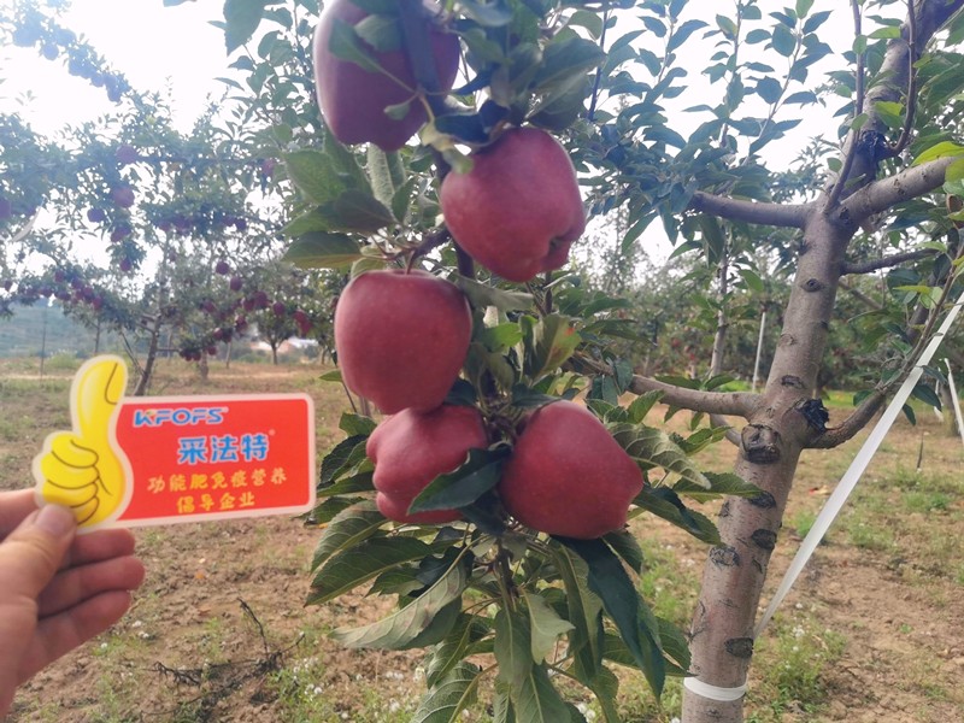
Length of the straight line joining the red apple @ <516, 205> and the green leaf @ <622, 607>, in mm? Format: JSON
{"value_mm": 265}

If I'm looking through this camera, how far away is the red apple @ <516, 205>, in mm? Format: JSON
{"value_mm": 425}

In this picture, how far from the camera is the green leaf @ <622, 607>, in mm? Format: JSON
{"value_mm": 498}

camera to the surface at <362, 130> distance pls
(in mm) Format: JSON
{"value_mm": 450}

The surface at <487, 166> and the surface at <439, 17>: distance, in mm? Format: JSON
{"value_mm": 85}

The surface at <454, 198>: less than 640 millimeters from camera? Format: JSON
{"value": true}

Say how far the surface at <454, 198> is from the surface at <362, 130>. (in mm) Format: JSON
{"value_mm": 70}

